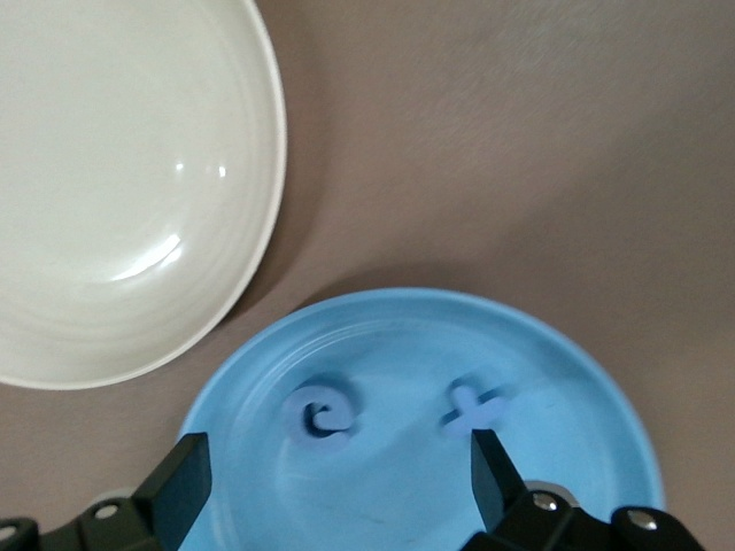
delta to the cream plate at (144,119) (gripper frame): 8 cm left, then 12 cm up, then 4 cm forward
Hand cam up/down from the gripper's centerline for the blue plate at (394,349): up
measured depth of the blue plate at (394,349): 19 cm
L/R offset from the jaws to the blue plate at (394,349): 2 cm right
